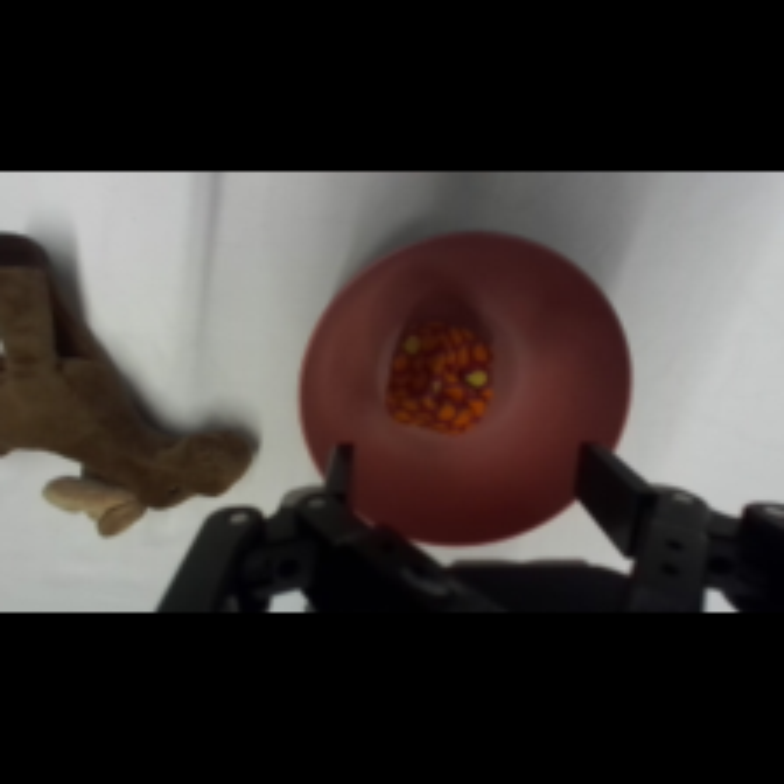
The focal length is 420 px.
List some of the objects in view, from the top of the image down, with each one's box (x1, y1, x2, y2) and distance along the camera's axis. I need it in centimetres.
1. brown stuffed animal: [0, 234, 252, 536]; 23.4 cm
2. red bowl: [301, 234, 630, 546]; 24.4 cm
3. orange candy: [385, 322, 494, 438]; 23.0 cm

